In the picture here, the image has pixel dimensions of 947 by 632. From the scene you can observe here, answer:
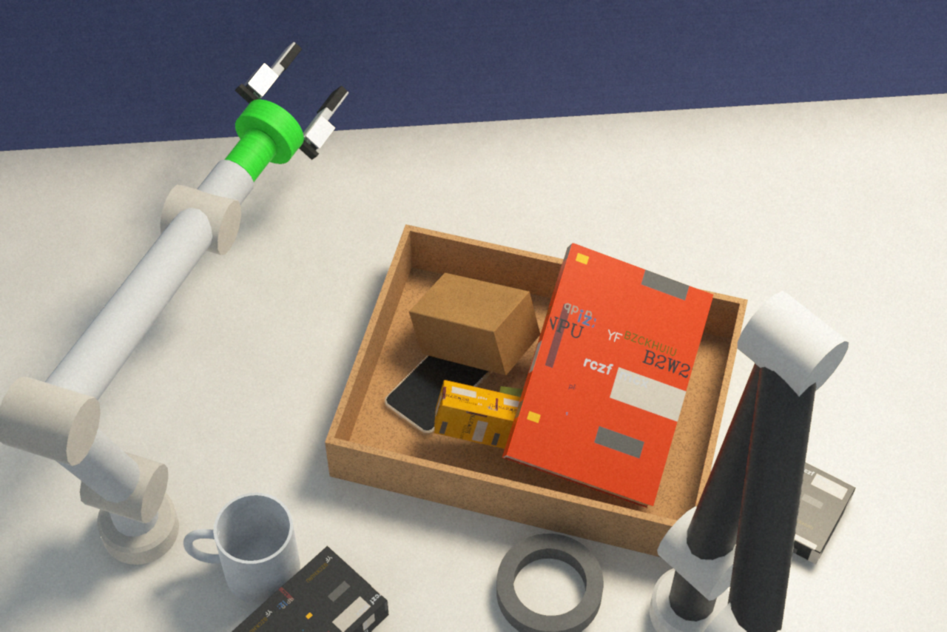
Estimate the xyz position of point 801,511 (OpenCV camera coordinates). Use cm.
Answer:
(34.9, 20.8, 178.4)

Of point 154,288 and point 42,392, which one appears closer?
point 42,392

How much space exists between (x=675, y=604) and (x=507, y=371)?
1.053 feet

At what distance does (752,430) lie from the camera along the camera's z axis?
1401 millimetres

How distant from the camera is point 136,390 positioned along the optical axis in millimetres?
1898

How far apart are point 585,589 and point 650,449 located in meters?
0.162

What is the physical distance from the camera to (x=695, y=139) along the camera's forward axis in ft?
6.919

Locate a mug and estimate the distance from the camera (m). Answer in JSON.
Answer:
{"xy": [251, 539], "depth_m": 1.790}

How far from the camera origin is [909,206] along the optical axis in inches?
80.75

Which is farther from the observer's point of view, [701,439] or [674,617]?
[701,439]

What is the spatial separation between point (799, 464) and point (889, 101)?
897 mm

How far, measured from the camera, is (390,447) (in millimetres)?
1855

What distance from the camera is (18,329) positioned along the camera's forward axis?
76.53 inches

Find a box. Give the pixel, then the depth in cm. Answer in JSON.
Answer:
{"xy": [475, 323], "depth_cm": 182.7}

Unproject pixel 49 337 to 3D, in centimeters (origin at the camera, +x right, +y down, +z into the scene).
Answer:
(-48.9, 2.5, 193.8)

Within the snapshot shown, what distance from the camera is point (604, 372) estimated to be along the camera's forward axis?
178.6 cm

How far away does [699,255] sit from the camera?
2008 mm

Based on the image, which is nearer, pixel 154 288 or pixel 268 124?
pixel 154 288

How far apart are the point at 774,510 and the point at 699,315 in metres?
0.466
